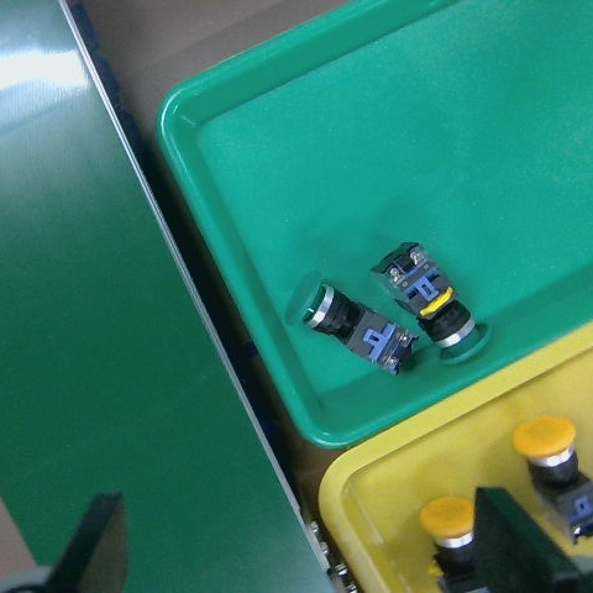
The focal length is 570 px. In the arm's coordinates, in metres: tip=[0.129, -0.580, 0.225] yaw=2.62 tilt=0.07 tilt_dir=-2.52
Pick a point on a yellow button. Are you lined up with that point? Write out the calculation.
Yellow button: pixel (545, 435)
Where the gripper would land: (263, 371)
Gap right in the image ≈ 0.181 m
Gap up in the image ≈ -0.047 m
Image right, in the arm's axes = (cos(yaw), sin(yaw)) = (cos(2.62), sin(2.62)) = (-0.867, 0.498)
Image up, in the arm's axes = (-sin(yaw), cos(yaw)) = (-0.498, -0.867)
Move = gap right * image right + gap up * image up = 0.181 * (-0.867, 0.498) + (-0.047) * (-0.498, -0.867) = (-0.134, 0.131) m
Goal = tip + move = (0.129, -0.580) + (-0.134, 0.131) = (-0.005, -0.449) m
Distance to move = sqrt((-0.134)^2 + 0.131^2) = 0.187 m
Lined up (within 0.02 m)? 0.187 >= 0.02, so no
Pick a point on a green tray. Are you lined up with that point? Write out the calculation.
Green tray: pixel (475, 130)
Where the gripper would land: (263, 371)
Gap right in the image ≈ 0.141 m
Gap up in the image ≈ 0.152 m
Image right, in the arm's axes = (cos(yaw), sin(yaw)) = (cos(2.62), sin(2.62)) = (-0.867, 0.498)
Image up, in the arm's axes = (-sin(yaw), cos(yaw)) = (-0.498, -0.867)
Move = gap right * image right + gap up * image up = 0.141 * (-0.867, 0.498) + 0.152 * (-0.498, -0.867) = (-0.198, -0.062) m
Goal = tip + move = (0.129, -0.580) + (-0.198, -0.062) = (-0.069, -0.642) m
Distance to move = sqrt((-0.198)^2 + (-0.062)^2) = 0.207 m
Lined up (within 0.02 m)? 0.207 >= 0.02, so no
